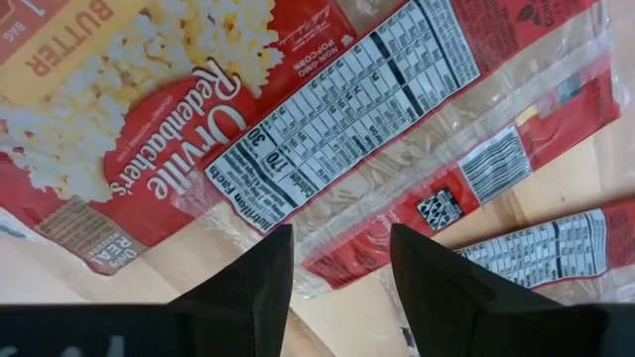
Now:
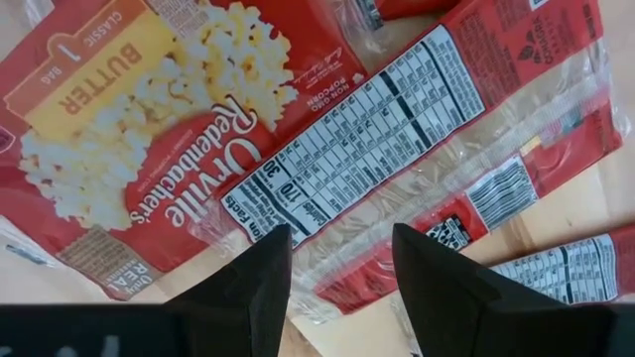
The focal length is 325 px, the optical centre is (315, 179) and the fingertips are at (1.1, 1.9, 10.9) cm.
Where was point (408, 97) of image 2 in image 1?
[399, 61]
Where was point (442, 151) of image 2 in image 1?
[434, 119]
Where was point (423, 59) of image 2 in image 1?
[416, 18]
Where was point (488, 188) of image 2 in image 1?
[481, 160]
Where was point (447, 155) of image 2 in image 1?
[440, 124]
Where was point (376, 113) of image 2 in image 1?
[366, 78]
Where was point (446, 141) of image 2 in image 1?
[439, 109]
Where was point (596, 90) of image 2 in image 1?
[597, 57]
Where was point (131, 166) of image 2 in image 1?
[108, 133]
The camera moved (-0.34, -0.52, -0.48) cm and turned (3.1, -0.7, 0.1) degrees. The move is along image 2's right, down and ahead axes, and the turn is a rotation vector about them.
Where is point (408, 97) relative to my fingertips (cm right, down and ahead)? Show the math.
Match in image 1: (399, 61)
Lens distortion: small
Without the rotation = (399, 61) rotated by (-3.1, 0.7, -0.1) degrees = (402, 80)
Disparity in y = 80 − 97 = -17 px
Pixels from centre = 80 − 179 = -99 px
Depth = (focal length × move down − pixels from centre × move ahead) / disparity = (325 × (-0.52) − (-99) × (-0.48)) / (-17) = (-169 − 47.52) / (-17) = -216.52 / (-17) = 12.7 cm
Right of the camera = (x − centre x) × depth / focal length = (408 − 315) × 12.7 / 325 = 3.6 cm
Down from the camera = (y − centre y) × depth / focal length = (97 − 179) × 12.7 / 325 = -3.2 cm
From the fingertips = (right, down, depth) − fingertips = (3.6, -3.2, 12.7) − (1.1, 1.9, 10.9) = (2.5, -5.1, 1.8) cm
Between the fingers? no
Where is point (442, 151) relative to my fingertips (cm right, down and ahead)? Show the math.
Match in image 1: (434, 119)
Lens distortion: small
Without the rotation = (434, 119) rotated by (-3.1, 0.7, -0.1) degrees = (437, 137)
Disparity in y = 137 − 151 = -14 px
Pixels from centre = 137 − 179 = -42 px
Depth = (focal length × move down − pixels from centre × move ahead) / disparity = (325 × (-0.52) − (-42) × (-0.48)) / (-14) = (-169 − 20.16) / (-14) = -189.16 / (-14) = 13.5 cm
Right of the camera = (x − centre x) × depth / focal length = (442 − 315) × 13.5 / 325 = 5.3 cm
Down from the camera = (y − centre y) × depth / focal length = (151 − 179) × 13.5 / 325 = -1.2 cm
From the fingertips = (right, down, depth) − fingertips = (5.3, -1.2, 13.5) − (1.1, 1.9, 10.9) = (4.2, -3.1, 2.6) cm
Between the fingers? no
